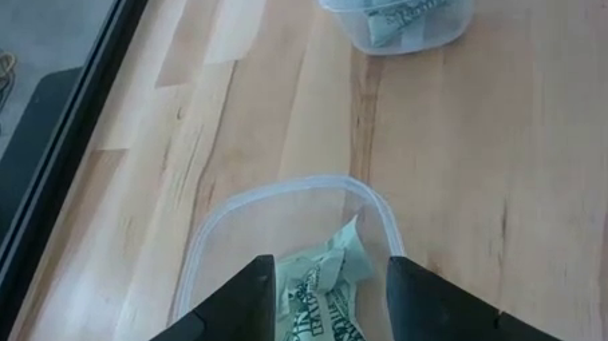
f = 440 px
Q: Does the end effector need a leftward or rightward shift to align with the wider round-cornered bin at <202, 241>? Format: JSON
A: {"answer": "left"}
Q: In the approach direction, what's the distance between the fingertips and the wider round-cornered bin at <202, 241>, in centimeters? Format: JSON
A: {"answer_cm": 13.5}
